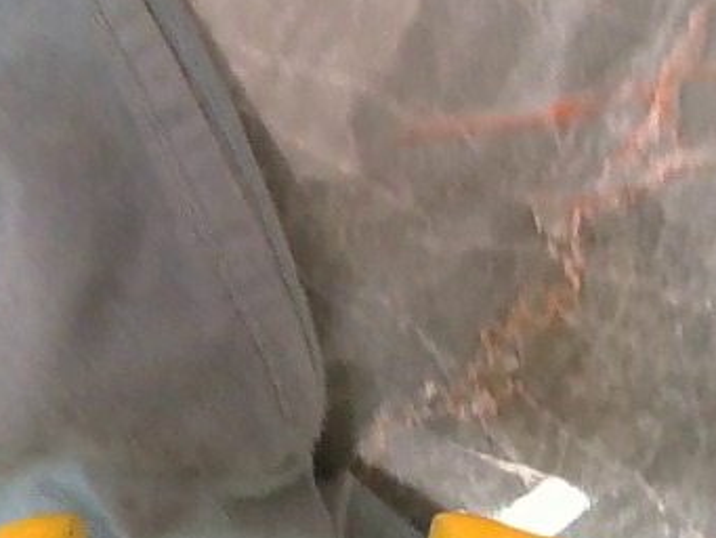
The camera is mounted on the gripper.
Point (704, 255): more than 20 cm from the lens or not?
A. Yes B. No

B

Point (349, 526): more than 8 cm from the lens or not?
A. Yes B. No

A

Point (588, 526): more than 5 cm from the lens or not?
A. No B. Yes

B

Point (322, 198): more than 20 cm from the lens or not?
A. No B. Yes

A

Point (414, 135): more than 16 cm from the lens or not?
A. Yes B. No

B

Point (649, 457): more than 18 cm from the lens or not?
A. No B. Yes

A

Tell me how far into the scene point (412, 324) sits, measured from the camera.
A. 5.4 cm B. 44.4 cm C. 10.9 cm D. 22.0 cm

C

